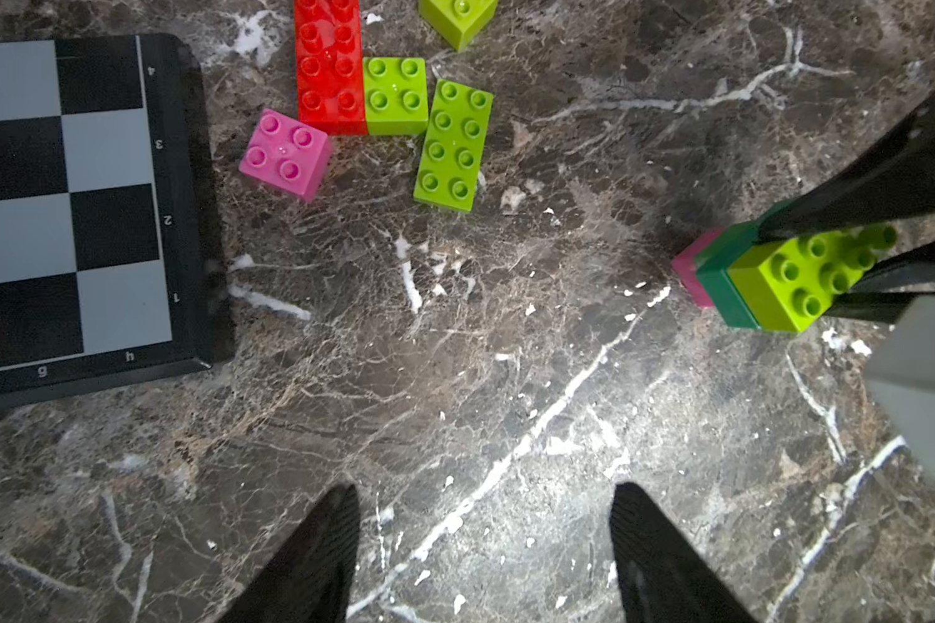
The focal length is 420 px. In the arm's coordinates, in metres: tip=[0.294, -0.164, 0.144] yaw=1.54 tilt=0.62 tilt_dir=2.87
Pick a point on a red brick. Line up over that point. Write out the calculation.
Red brick: at (330, 63)
Going straight down, the gripper lands at: (436, 401)
Gap right in the image ≈ -0.056 m
Gap up in the image ≈ 0.157 m
Image right, in the arm's axes = (cos(yaw), sin(yaw)) = (cos(1.54), sin(1.54)) = (0.031, 1.000)
Image up, in the arm's axes = (-sin(yaw), cos(yaw)) = (-1.000, 0.031)
Move = gap right × image right + gap up × image up = -0.056 × (0.031, 1.000) + 0.157 × (-1.000, 0.031) = (-0.159, -0.051) m
Target = tip + move = (0.294, -0.164) + (-0.159, -0.051) = (0.135, -0.215) m
Distance to move = √((-0.159)² + (-0.051)²) = 0.167 m
Lined up before moving (within 0.02 m)? 0.167 ≥ 0.02, so no
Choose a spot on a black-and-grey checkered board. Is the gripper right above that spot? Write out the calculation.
Black-and-grey checkered board: at (29, 204)
Going straight down, the gripper lands at: (436, 401)
Gap right in the image ≈ -0.171 m
Gap up in the image ≈ 0.084 m
Image right, in the arm's axes = (cos(yaw), sin(yaw)) = (cos(1.54), sin(1.54)) = (0.031, 1.000)
Image up, in the arm's axes = (-sin(yaw), cos(yaw)) = (-1.000, 0.031)
Move = gap right × image right + gap up × image up = -0.171 × (0.031, 1.000) + 0.084 × (-1.000, 0.031) = (-0.089, -0.168) m
Target = tip + move = (0.294, -0.164) + (-0.089, -0.168) = (0.205, -0.332) m
Distance to move = √((-0.089)² + (-0.168)²) = 0.190 m
Lined up (within 0.02 m)? 0.190 ≥ 0.02, so no
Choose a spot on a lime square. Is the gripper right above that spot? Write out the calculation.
Lime square: at (395, 94)
Going straight down, the gripper lands at: (436, 401)
Gap right in the image ≈ -0.023 m
Gap up in the image ≈ 0.145 m
Image right, in the arm's axes = (cos(yaw), sin(yaw)) = (cos(1.54), sin(1.54)) = (0.031, 1.000)
Image up, in the arm's axes = (-sin(yaw), cos(yaw)) = (-1.000, 0.031)
Move = gap right × image right + gap up × image up = -0.023 × (0.031, 1.000) + 0.145 × (-1.000, 0.031) = (-0.146, -0.019) m
Target = tip + move = (0.294, -0.164) + (-0.146, -0.019) = (0.148, -0.183) m
Distance to move = √((-0.146)² + (-0.019)²) = 0.147 m
Lined up (within 0.02 m)? 0.147 ≥ 0.02, so no
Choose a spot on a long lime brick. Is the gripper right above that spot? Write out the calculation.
Long lime brick: at (452, 144)
Going straight down, the gripper lands at: (436, 401)
Gap right in the image ≈ 0.006 m
Gap up in the image ≈ 0.126 m
Image right, in the arm's axes = (cos(yaw), sin(yaw)) = (cos(1.54), sin(1.54)) = (0.031, 1.000)
Image up, in the arm's axes = (-sin(yaw), cos(yaw)) = (-1.000, 0.031)
Move = gap right × image right + gap up × image up = 0.006 × (0.031, 1.000) + 0.126 × (-1.000, 0.031) = (-0.126, 0.010) m
Target = tip + move = (0.294, -0.164) + (-0.126, 0.010) = (0.168, -0.154) m
Distance to move = √((-0.126)² + 0.010²) = 0.126 m
Lined up (within 0.02 m)? 0.126 ≥ 0.02, so no
